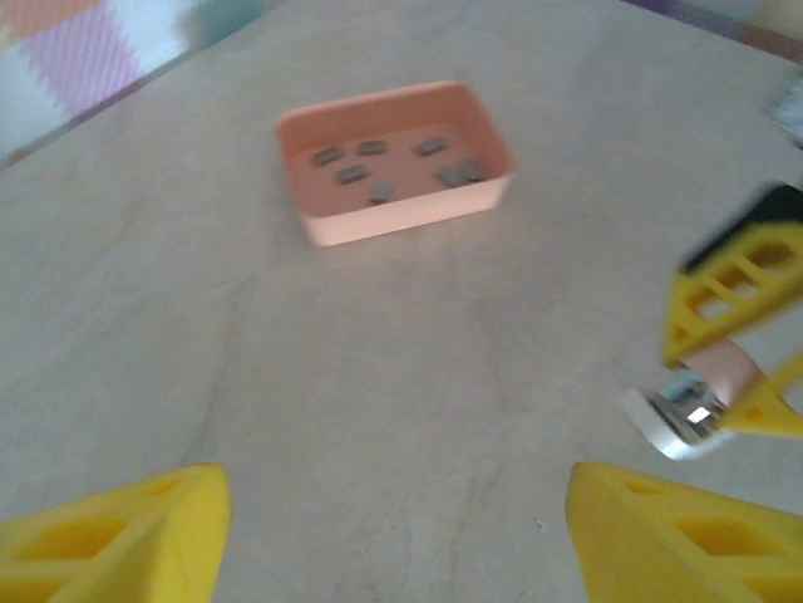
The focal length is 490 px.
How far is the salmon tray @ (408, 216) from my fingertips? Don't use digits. thirty-two centimetres
